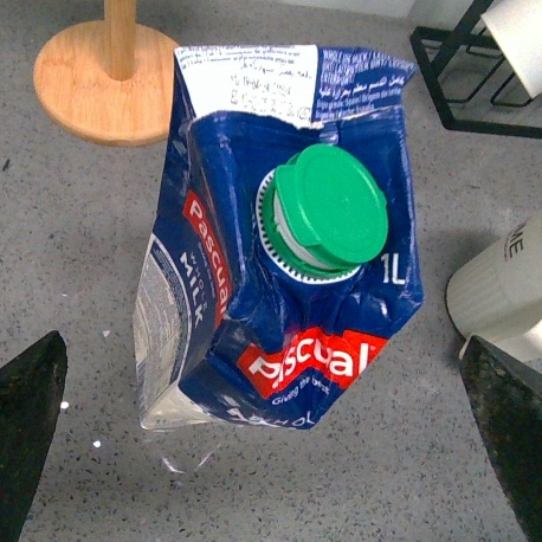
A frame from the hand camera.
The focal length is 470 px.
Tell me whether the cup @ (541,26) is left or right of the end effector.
Right.
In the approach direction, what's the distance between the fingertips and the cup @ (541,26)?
Roughly 30.9 cm.
